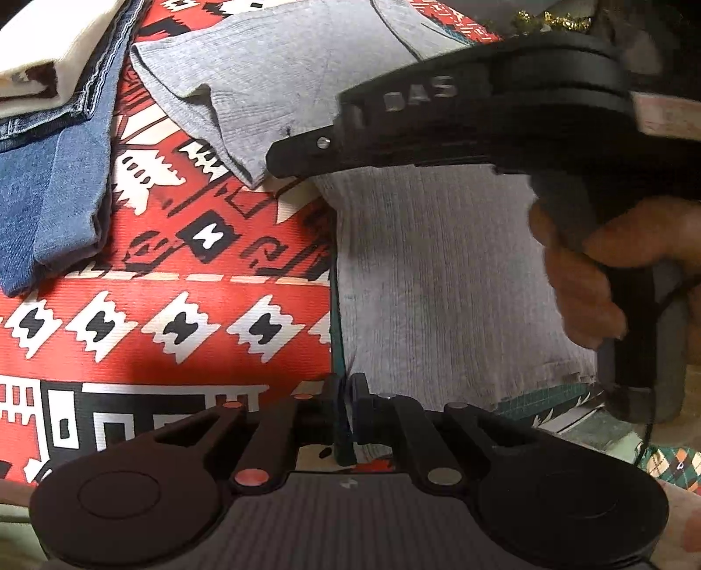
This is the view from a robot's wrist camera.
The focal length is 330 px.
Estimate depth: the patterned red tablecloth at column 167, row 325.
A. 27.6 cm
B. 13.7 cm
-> B. 13.7 cm
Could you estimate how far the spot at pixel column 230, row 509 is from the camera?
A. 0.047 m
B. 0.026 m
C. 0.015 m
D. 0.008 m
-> A. 0.047 m
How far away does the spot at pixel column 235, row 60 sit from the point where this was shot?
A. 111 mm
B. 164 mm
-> B. 164 mm
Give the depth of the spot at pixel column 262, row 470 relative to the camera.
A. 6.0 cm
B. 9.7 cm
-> A. 6.0 cm
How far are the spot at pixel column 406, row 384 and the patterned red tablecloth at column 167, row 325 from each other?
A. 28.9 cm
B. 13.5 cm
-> B. 13.5 cm
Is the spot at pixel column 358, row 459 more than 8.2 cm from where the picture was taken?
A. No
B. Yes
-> B. Yes
